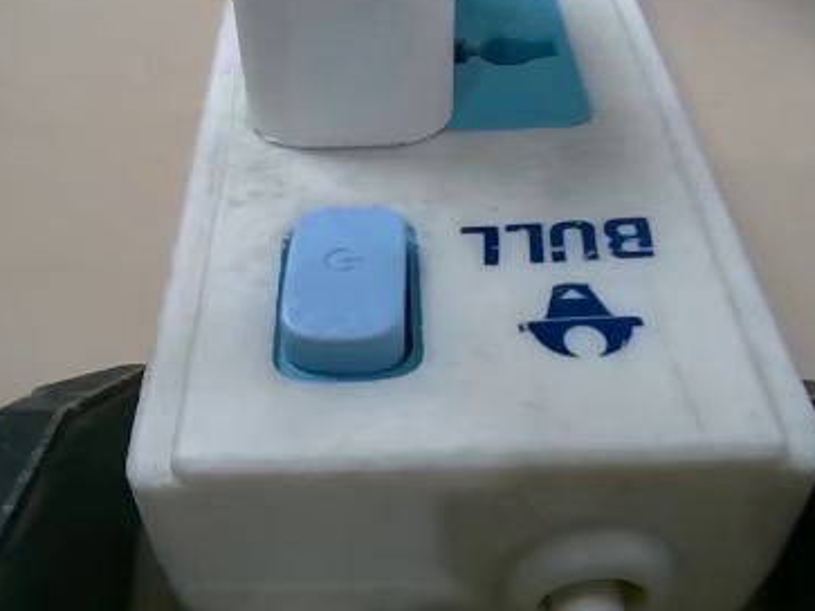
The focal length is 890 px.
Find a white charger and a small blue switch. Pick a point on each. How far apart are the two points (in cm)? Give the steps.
White charger: pixel (470, 380), depth ≈ 7.5 cm
Small blue switch: pixel (344, 268), depth ≈ 7.9 cm
Offset across the image ≈ 1.4 cm
Depth offset = 7.9 - 7.5 = 0.4 cm
Total distance = √(offset across the image² + depth offset²) = √(1.4² + 0.4²) = 1.5 cm
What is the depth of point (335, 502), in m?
0.072
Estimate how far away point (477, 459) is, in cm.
7.0
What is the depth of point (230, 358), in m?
0.078
